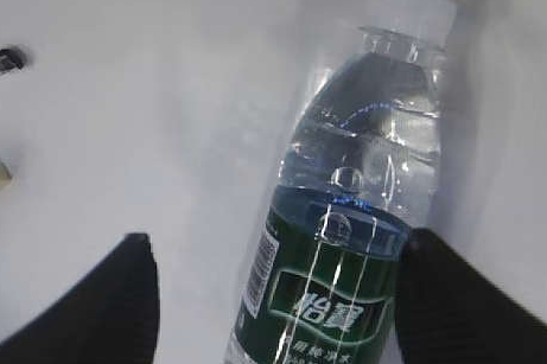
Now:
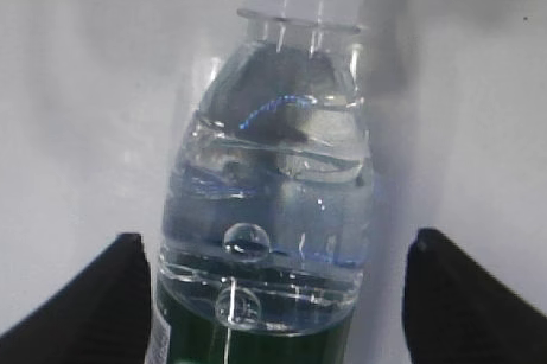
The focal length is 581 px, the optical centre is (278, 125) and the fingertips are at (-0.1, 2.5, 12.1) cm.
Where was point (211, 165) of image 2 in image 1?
[327, 127]
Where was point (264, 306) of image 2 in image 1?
[353, 230]
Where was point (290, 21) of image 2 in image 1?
[397, 35]
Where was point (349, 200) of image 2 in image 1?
[420, 174]
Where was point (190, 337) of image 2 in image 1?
[295, 250]
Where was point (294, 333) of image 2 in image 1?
[371, 256]
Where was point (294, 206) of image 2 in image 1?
[381, 172]
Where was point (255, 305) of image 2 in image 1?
[347, 228]
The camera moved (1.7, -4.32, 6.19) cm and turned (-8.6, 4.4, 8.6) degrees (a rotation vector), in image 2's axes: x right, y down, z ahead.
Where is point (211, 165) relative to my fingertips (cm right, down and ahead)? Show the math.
Match in image 1: (327, 127)
Lens distortion: small
Corrected for the turn = (327, 127) rotated by (8.6, -4.4, -8.6) degrees = (276, 36)
Parallax in y = 36 − 165 = -129 px
Pixels from centre = 36 − 125 = -89 px
Depth = (focal length × move down − pixels from centre × move ahead) / parallax = (581 × (-4.32) − (-89) × 6.19) / (-129) = (-2509.92 − (-550.91)) / (-129) = -1959.01 / (-129) = 15.2 cm
Right of the camera = (x − centre x) × depth / focal length = (211 − 278) × 15.2 / 581 = -1.8 cm
Down from the camera = (y − centre y) × depth / focal length = (165 − 125) × 15.2 / 581 = 1.0 cm
Offset = (right, down, depth) − fingertips = (-1.8, 1.0, 15.2) − (-0.1, 2.5, 12.1) = (-1.7, -1.5, 3.1) cm
Between the fingers? no
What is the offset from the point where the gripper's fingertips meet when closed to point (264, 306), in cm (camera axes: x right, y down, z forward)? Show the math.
Match in image 1: (353, 230)
Lens distortion: small
Corrected for the turn = (353, 230) rotated by (8.6, -4.4, -8.6) degrees = (315, 133)
Parallax in y = 133 − 306 = -173 px
Pixels from centre = 133 − 125 = 8 px
Depth = (focal length × move down − pixels from centre × move ahead) / parallax = (581 × (-4.32) − 8 × 6.19) / (-173) = (-2509.92 − 49.52) / (-173) = -2559.44 / (-173) = 14.8 cm
Right of the camera = (x − centre x) × depth / focal length = (264 − 278) × 14.8 / 581 = -0.4 cm
Down from the camera = (y − centre y) × depth / focal length = (306 − 125) × 14.8 / 581 = 4.6 cm
Offset = (right, down, depth) − fingertips = (-0.4, 4.6, 14.8) − (-0.1, 2.5, 12.1) = (-0.3, 2.1, 2.7) cm
Between the fingers? no
